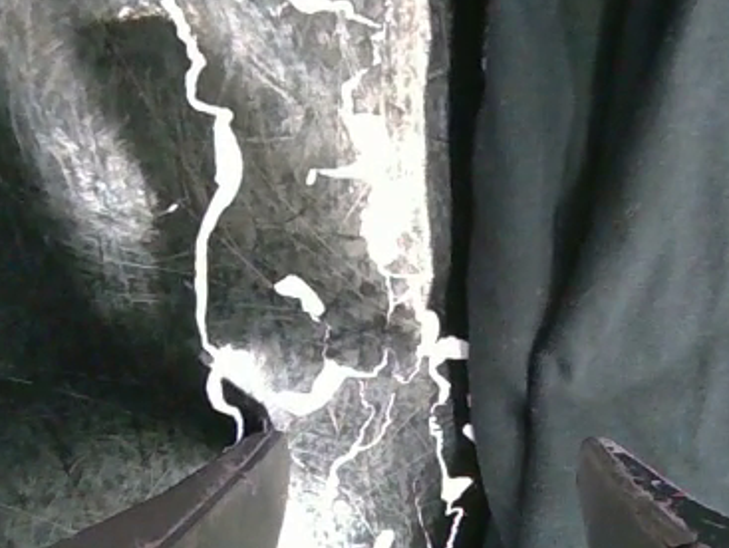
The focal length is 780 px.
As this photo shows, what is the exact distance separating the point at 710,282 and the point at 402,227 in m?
0.066

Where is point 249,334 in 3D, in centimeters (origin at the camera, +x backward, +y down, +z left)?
(-14.1, 1.1, 2.0)

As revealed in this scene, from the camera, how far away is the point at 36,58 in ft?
0.368

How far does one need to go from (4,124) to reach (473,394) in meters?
0.098

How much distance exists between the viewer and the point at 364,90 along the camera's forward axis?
0.134m

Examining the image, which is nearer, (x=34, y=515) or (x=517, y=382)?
(x=34, y=515)

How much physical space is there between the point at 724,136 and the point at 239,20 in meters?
0.088

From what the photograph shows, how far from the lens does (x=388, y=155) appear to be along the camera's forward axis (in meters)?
0.141

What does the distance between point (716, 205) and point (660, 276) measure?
18mm

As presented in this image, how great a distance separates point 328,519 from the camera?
0.540ft

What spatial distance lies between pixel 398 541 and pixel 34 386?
9.0 cm

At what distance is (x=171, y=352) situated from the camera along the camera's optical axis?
13.6 cm

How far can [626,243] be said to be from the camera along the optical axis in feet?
0.466

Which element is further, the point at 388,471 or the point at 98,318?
the point at 388,471

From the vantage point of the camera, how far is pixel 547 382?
0.507 feet

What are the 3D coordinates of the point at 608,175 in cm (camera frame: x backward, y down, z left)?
(-14.1, -1.8, -4.5)

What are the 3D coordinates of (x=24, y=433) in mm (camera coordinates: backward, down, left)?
(-129, 26, 55)

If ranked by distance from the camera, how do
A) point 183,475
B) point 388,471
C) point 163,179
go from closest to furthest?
1. point 163,179
2. point 183,475
3. point 388,471

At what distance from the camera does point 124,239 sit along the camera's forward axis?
12.5 cm

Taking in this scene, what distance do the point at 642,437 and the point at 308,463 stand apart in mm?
75

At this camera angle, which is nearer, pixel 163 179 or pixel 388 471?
pixel 163 179

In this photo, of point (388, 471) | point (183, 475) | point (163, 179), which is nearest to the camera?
point (163, 179)

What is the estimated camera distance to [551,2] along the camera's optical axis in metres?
0.132
